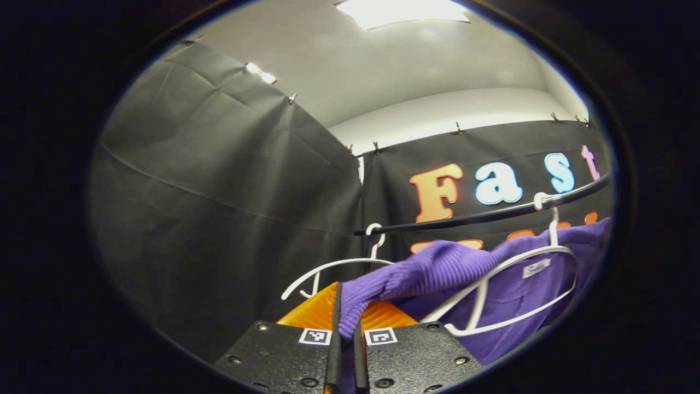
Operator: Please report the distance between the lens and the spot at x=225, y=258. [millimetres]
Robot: 359
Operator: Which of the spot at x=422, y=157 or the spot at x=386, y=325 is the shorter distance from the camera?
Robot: spot at x=386, y=325
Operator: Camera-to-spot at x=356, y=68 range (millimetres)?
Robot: 1453
